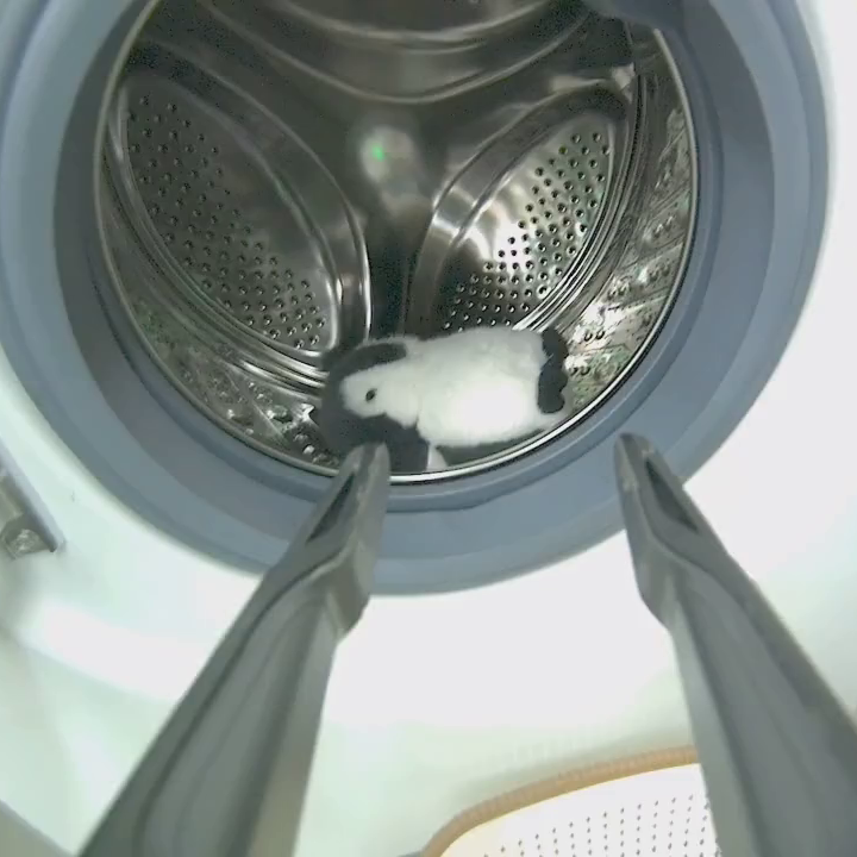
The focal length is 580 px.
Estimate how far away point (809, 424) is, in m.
0.317
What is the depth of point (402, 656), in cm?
34.9
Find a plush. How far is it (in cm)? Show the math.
Pixel: (445, 396)
Edge pixels: (314, 414), (564, 387)
Apparent span = √((564 − 314)² + (414 − 387)²) = 251 px
Actual span ≈ 20.6 cm
Depth = focal length × actual span ÷ apparent span = 580 × 20.6 ÷ 251 = 47.6 cm
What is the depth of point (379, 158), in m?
0.549
